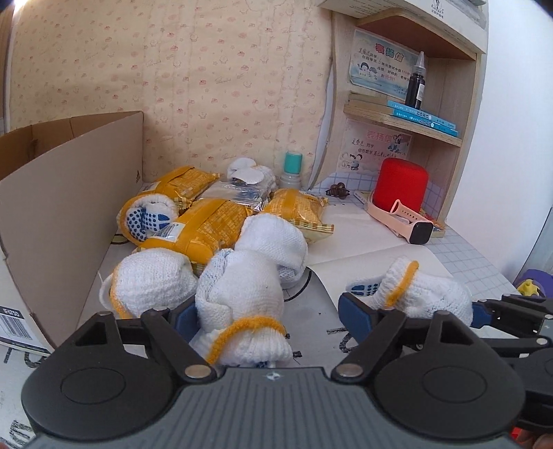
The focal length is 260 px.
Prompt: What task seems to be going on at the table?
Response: Sorting or packing rolled-up socks and packets, possibly into a box.

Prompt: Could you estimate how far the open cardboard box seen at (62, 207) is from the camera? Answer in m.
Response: 0.129 m

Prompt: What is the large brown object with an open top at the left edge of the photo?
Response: It is an open cardboard box.

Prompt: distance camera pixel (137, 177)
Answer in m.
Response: 0.337 m

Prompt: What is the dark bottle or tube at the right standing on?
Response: It is standing on a flat blue item on the wooden shelf.

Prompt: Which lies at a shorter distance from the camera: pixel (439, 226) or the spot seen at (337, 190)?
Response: Pixel (439, 226)

